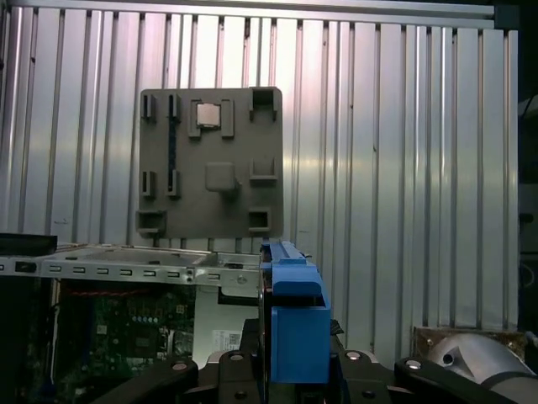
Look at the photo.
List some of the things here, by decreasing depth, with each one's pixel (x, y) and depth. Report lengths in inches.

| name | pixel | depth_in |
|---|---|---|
| silver metal cylinder | [482, 360] | 16.5 |
| gray plastic fixture board | [211, 166] | 13.6 |

